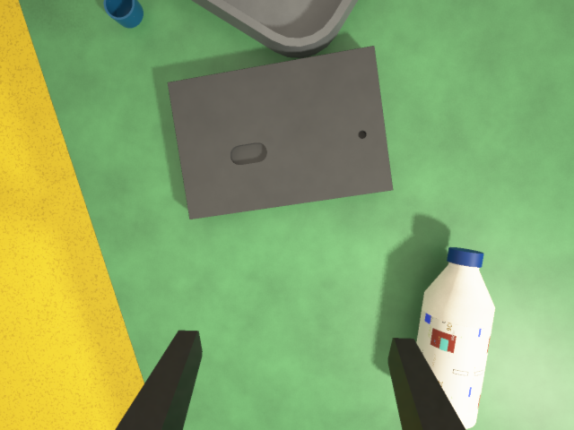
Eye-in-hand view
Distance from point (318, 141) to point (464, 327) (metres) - 0.212 metres
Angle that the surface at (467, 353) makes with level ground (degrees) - 3°
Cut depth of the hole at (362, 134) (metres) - 0.007 metres
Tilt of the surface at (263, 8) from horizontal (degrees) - 0°
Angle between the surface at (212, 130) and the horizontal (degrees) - 0°
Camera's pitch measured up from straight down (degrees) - 6°
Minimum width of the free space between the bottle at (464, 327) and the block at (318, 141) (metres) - 0.076 metres
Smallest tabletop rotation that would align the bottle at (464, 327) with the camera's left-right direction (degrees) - 83°
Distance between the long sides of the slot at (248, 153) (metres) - 0.019 metres
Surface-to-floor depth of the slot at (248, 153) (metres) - 0.006 metres
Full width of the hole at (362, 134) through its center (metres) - 0.008 metres
